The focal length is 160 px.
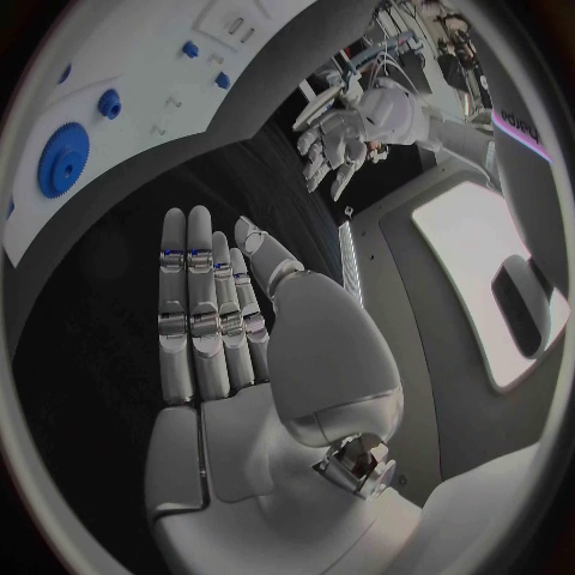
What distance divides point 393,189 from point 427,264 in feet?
4.947

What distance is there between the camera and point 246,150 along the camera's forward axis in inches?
41.72

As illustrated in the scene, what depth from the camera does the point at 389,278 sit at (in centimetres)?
164.7

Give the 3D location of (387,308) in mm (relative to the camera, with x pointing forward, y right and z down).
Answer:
(1504, 1112, 183)

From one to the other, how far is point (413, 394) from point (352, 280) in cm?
135.5

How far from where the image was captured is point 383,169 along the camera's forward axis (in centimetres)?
207.5

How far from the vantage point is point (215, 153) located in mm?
788

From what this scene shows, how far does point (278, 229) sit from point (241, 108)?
0.812 meters

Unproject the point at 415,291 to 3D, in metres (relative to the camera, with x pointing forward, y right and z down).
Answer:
(1.338, 1.361, 0.039)

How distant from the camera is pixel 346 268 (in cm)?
224.0

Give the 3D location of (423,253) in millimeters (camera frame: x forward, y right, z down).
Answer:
(1415, 1599, -308)

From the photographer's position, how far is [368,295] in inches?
69.86

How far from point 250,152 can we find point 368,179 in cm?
215.0

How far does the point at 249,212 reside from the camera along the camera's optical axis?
0.913 m

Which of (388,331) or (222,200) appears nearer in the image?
(222,200)

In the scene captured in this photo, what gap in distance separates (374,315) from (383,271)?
1.675ft

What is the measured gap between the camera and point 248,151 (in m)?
1.086

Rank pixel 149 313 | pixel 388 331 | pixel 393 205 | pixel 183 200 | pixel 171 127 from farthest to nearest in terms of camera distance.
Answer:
pixel 393 205 > pixel 388 331 > pixel 183 200 > pixel 149 313 > pixel 171 127

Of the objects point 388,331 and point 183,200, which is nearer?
point 183,200

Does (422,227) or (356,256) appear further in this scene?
(356,256)

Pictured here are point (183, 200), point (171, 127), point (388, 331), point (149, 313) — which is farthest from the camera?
point (388, 331)

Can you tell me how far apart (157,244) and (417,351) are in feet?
6.023

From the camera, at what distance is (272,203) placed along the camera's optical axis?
115.4cm
